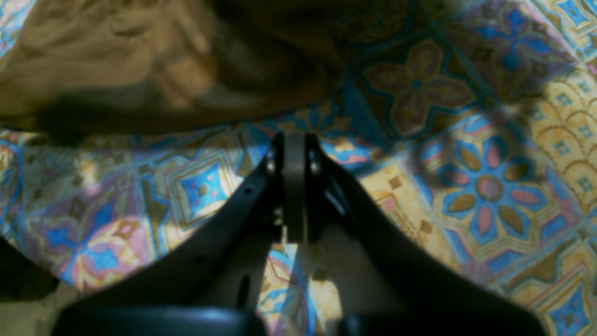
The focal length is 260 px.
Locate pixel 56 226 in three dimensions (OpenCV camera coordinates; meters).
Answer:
(-0.184, 0.044, 0.192)

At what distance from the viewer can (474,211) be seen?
170mm

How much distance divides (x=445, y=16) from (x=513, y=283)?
213 mm

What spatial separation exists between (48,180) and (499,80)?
36.7cm

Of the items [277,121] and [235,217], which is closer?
[235,217]

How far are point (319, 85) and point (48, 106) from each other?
221 millimetres

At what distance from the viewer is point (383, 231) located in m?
0.07

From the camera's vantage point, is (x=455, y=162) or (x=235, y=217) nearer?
(x=235, y=217)

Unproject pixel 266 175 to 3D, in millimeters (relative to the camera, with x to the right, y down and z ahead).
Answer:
(-11, 2, 89)

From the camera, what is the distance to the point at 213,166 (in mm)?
196

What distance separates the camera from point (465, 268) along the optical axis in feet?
0.52

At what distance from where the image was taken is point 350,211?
73 mm

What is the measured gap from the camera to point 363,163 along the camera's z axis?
0.617ft

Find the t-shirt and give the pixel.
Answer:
(140, 60)

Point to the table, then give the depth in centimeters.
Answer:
(513, 186), 17.2 centimeters

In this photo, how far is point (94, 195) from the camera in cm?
19.6

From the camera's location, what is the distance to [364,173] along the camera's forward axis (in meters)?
0.18

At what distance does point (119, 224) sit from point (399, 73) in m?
0.25
